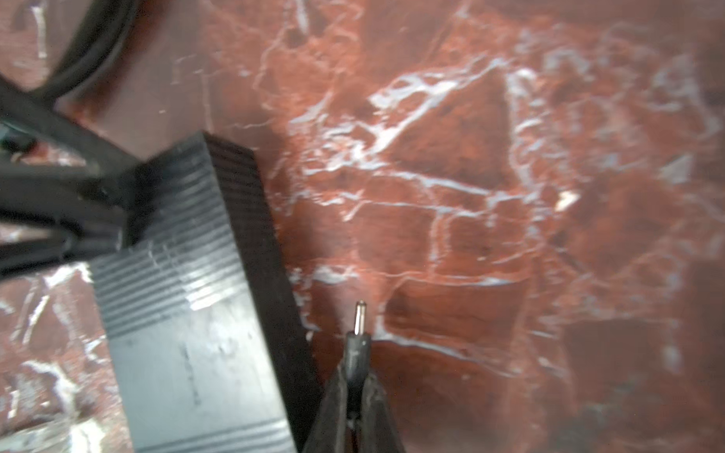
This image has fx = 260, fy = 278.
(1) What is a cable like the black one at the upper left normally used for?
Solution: Carrying power or signals
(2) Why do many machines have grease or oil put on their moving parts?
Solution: It reduces friction and wear between the parts.
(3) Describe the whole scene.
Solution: A close-up view shows a reddish stone-like surface with pale veins. A dark ribbed block is on the left with black parts and a cable near it. A thin dark rod with a shiny metal tip reaches in from the bottom.
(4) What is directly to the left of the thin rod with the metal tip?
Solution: The dark ribbed block
(5) Say how far the point at pixel column 358, row 341 is from the point at pixel column 196, row 317.
Solution: ~5.3 centimetres.
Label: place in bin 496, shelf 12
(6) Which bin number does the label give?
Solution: 496
